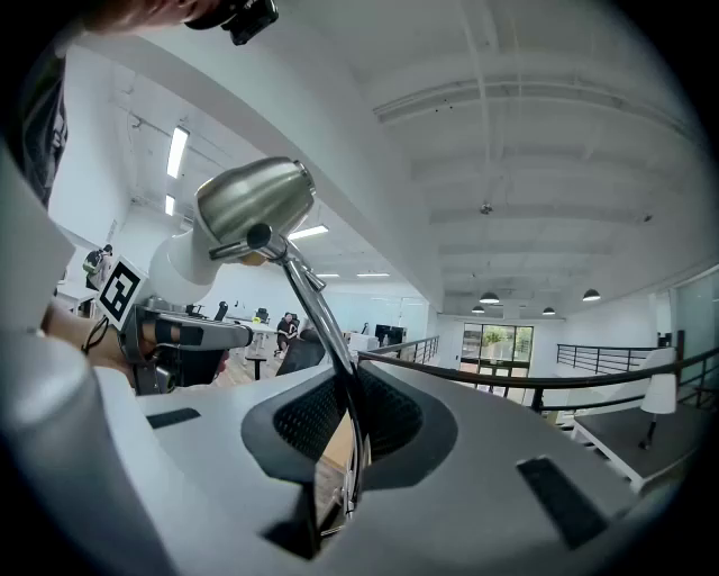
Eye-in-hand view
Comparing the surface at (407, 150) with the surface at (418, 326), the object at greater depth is the surface at (418, 326).
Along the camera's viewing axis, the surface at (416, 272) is 2.96 meters out.
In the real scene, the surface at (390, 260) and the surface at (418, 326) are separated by 3.95 meters, point to point.
